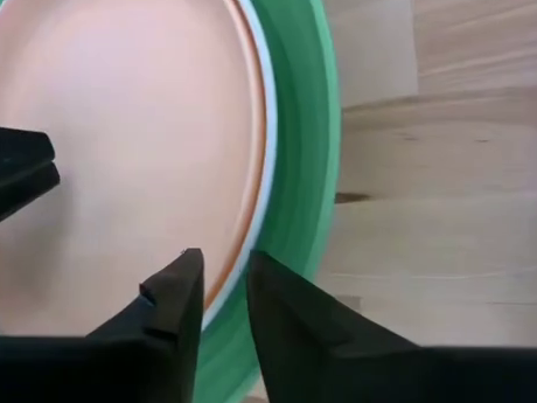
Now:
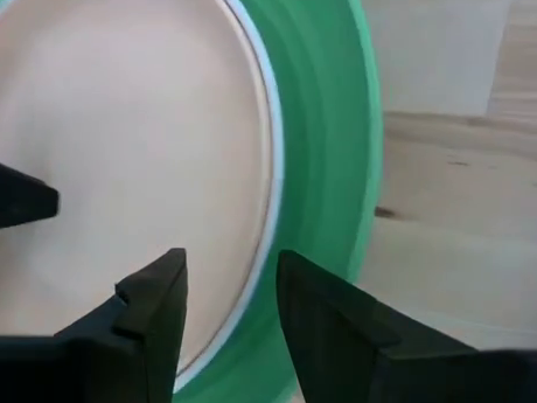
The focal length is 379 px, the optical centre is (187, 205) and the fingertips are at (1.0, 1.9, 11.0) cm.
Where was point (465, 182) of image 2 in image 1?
[417, 154]
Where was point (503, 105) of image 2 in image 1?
[432, 80]
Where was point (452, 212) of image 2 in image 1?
[413, 182]
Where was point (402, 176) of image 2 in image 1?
[364, 163]
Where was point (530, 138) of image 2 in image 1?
[462, 102]
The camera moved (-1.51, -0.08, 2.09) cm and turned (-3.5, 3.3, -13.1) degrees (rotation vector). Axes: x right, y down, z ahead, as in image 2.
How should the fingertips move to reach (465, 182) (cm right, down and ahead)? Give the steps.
Match in image 1: (417, 154)
Lens distortion: small
Corrected for the turn = (417, 154) rotated by (3.5, -3.3, 13.1) degrees = (397, 182)
Parallax in x = 397 - 465 = -68 px
Pixels from centre = 397 - 187 = 210 px
Depth = (focal length × move right - pixels from centre × move ahead) / parallax = (379 × (-1.51) - 210 × 2.09) / (-68) = (-572.29 - 438.9) / (-68) = -1011.19 / (-68) = 14.9 cm
Right of the camera = (x - centre x) × depth / focal length = (465 - 187) × 14.9 / 379 = 10.9 cm
Down from the camera = (y - centre y) × depth / focal length = (182 - 205) × 14.9 / 379 = -0.9 cm
From the fingertips = (right, down, depth) - fingertips = (10.9, -0.9, 14.9) - (1.0, 1.9, 11.0) = (9.9, -2.8, 3.9) cm
If I closed now, would that point be between the fingertips? no
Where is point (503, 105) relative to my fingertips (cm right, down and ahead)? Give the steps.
Match in image 1: (432, 80)
Lens distortion: small
Corrected for the turn = (432, 80) rotated by (3.5, -3.3, 13.1) degrees = (430, 115)
Parallax in x = 430 - 503 = -73 px
Pixels from centre = 430 - 187 = 243 px
Depth = (focal length × move right - pixels from centre × move ahead) / parallax = (379 × (-1.51) - 243 × 2.09) / (-73) = (-572.29 - 507.87) / (-73) = -1080.16 / (-73) = 14.8 cm
Right of the camera ≈ 12.5 cm
Down from the camera ≈ -4.0 cm
From the fingertips = (right, down, depth) - fingertips = (12.5, -4.0, 14.8) - (1.0, 1.9, 11.0) = (11.5, -5.9, 3.8) cm
If I closed now, would that point be between the fingertips? no
